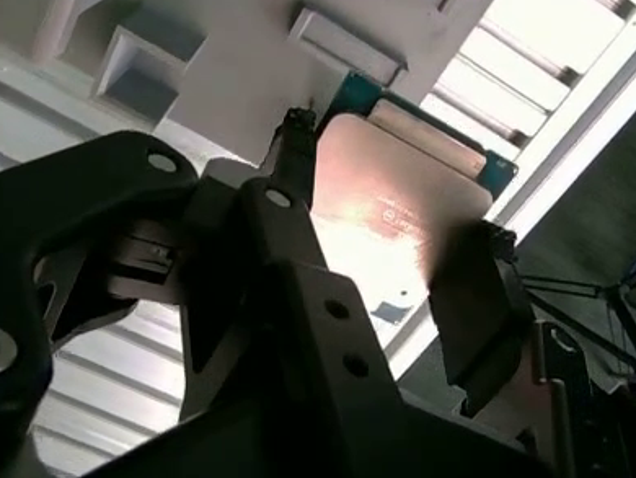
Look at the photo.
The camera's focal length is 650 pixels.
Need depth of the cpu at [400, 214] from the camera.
Around 0.146 meters.
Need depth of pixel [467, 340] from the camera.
Around 0.135 meters.
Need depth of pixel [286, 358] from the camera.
Around 0.081 meters.
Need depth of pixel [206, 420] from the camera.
Around 0.073 meters.
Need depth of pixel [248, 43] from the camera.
Around 0.317 meters.
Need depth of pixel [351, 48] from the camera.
Around 0.306 meters.
